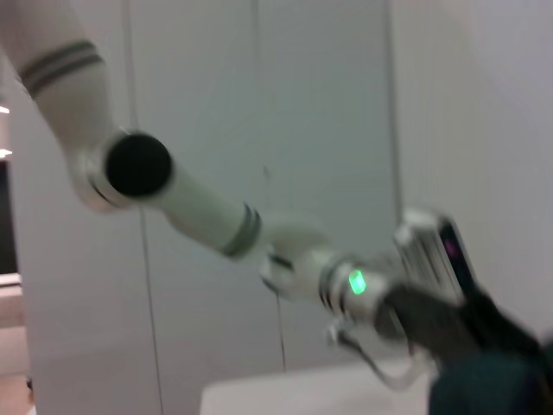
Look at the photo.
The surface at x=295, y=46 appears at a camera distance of 1.53 metres.
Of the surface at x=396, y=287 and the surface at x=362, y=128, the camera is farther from the surface at x=362, y=128.
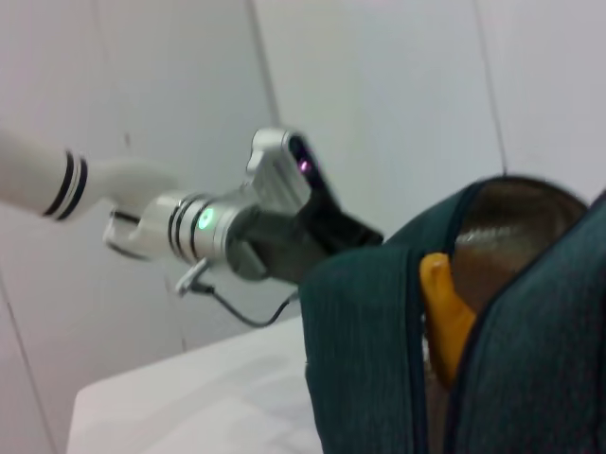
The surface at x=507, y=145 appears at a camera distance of 0.72 metres.
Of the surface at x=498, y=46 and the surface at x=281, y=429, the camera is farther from the surface at x=498, y=46.
